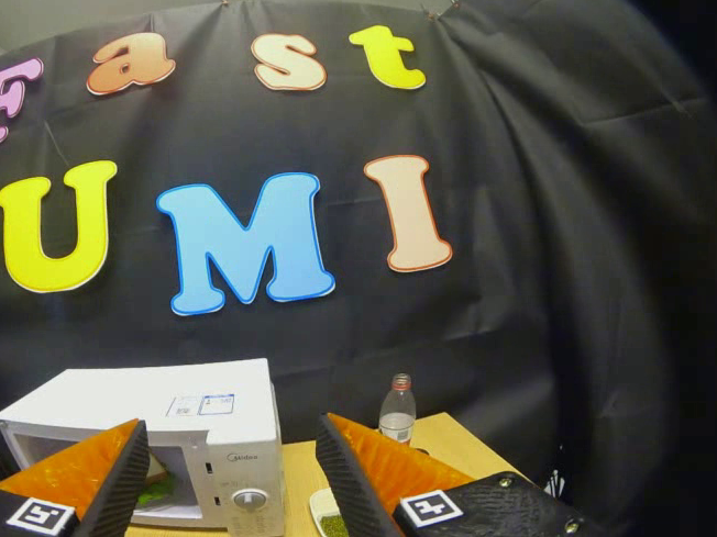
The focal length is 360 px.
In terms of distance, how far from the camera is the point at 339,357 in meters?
0.729

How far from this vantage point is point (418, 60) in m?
0.844

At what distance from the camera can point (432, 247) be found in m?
0.805

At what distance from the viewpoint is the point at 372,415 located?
748 millimetres

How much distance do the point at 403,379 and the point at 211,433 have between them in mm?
343

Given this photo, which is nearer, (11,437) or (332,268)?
(11,437)

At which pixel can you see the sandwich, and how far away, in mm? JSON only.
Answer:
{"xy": [155, 492], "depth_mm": 383}

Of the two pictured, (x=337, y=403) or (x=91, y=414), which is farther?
(x=337, y=403)

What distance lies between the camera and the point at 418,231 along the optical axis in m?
0.797

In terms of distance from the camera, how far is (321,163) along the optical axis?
73.3 cm

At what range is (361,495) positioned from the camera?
8.9cm

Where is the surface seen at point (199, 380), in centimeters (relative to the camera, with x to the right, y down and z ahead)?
(-24.4, 20.9, 49.6)

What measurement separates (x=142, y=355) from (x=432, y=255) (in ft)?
2.234

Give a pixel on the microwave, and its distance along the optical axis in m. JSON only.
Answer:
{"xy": [178, 406], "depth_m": 0.392}

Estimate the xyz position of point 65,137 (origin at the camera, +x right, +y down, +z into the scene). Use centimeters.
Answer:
(-61.7, -35.7, 53.0)

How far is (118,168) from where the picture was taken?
0.581 m

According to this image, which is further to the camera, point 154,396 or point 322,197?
point 322,197

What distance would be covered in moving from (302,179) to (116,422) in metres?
0.616

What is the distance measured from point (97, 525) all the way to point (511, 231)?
36.42 inches
